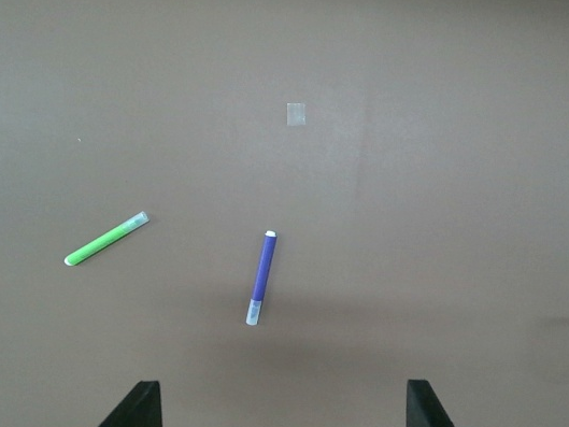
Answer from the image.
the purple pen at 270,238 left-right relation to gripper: left
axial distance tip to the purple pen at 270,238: 40.6cm
